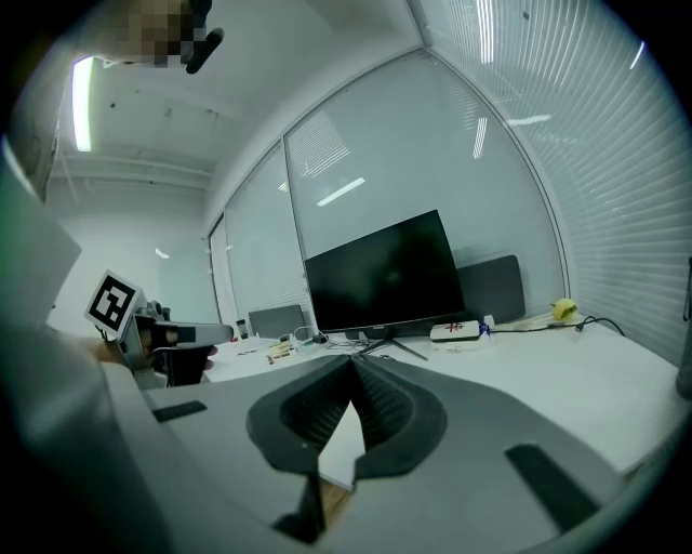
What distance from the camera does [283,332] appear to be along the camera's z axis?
3.663ft

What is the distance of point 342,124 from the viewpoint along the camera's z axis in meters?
0.811

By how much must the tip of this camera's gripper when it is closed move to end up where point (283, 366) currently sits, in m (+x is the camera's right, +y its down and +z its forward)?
(-0.296, 0.365, 0.559)

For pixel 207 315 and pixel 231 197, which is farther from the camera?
pixel 207 315

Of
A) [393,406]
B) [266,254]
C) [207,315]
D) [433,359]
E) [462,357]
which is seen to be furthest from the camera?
[207,315]

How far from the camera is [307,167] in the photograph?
3.174 ft

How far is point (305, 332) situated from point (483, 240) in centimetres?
107.2

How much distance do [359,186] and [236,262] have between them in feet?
5.013

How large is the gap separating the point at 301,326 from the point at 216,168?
2.939 m

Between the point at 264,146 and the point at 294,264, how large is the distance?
1.242 metres

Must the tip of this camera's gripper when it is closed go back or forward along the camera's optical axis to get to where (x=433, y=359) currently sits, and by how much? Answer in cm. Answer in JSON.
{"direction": "forward", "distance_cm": 34.8}

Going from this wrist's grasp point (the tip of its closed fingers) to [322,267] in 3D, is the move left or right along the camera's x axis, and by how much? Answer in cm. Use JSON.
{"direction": "left", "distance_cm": 11.5}

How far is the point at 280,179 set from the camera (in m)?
1.105

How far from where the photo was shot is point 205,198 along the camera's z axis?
2.211 metres

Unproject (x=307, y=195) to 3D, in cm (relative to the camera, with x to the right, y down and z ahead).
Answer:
(-27.2, -51.3, 97.4)

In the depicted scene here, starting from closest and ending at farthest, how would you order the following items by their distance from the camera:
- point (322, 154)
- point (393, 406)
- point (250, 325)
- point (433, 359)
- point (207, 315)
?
point (393, 406) → point (433, 359) → point (322, 154) → point (250, 325) → point (207, 315)

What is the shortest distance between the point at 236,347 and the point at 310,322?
76.6 centimetres

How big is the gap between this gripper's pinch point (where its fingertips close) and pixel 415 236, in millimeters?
517

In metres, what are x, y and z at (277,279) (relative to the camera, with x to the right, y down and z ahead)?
(-0.542, 0.034, 1.164)

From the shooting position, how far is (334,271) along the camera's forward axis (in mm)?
698

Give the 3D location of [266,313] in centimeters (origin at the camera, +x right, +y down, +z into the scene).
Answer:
(-67.4, 30.8, 122.4)

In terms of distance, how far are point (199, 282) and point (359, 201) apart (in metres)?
2.739

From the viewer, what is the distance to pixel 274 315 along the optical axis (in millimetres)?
1165

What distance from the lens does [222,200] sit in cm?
171.9

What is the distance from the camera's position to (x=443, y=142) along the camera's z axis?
553 millimetres

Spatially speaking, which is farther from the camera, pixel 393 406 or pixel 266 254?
pixel 266 254

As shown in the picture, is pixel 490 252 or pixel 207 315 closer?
pixel 490 252
